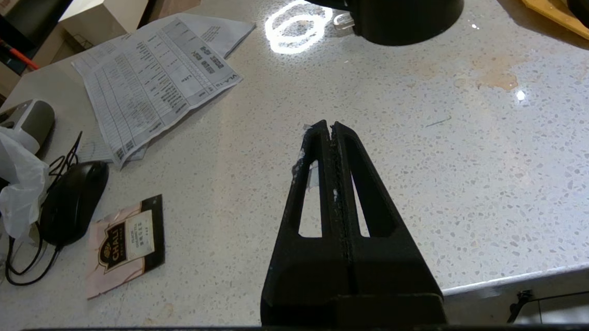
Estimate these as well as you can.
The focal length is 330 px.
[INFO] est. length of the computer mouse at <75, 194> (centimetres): 10.5
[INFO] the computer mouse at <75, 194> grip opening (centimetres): 5.9
